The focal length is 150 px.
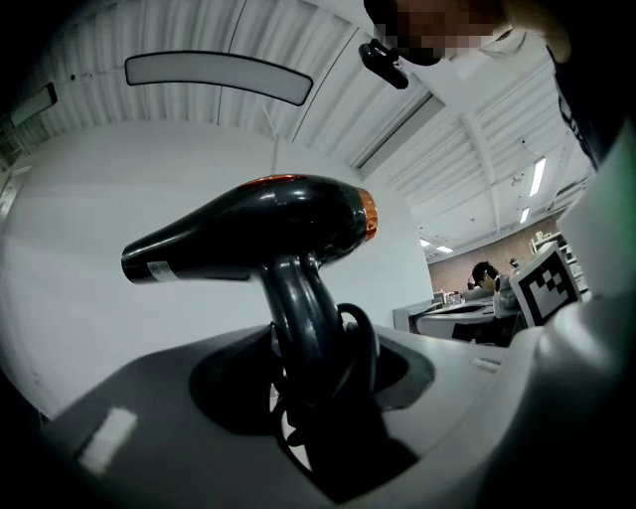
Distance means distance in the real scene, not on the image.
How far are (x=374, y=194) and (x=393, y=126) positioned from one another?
752mm

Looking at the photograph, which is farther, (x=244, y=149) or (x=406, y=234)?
(x=406, y=234)

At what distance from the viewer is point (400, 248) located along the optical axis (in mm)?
1501

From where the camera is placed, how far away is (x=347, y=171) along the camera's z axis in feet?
4.913

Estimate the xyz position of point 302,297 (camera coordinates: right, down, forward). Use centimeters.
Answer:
(-1.0, 2.9, 9.3)

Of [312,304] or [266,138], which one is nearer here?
[312,304]

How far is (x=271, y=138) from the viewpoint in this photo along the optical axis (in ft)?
3.701

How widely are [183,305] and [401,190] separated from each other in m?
2.723

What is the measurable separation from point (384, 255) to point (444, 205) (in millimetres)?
2398

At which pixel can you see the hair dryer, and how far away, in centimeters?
[253, 234], 9.1 centimeters

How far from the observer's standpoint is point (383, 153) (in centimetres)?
136.2

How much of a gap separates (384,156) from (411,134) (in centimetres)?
36.4

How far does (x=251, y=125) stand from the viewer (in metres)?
1.021

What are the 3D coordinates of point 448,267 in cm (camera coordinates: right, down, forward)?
(585.5, 68.7, 547.0)

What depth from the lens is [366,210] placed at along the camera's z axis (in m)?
0.116

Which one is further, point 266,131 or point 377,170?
point 377,170

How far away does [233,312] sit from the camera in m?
0.622

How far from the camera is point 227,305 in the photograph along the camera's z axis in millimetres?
619
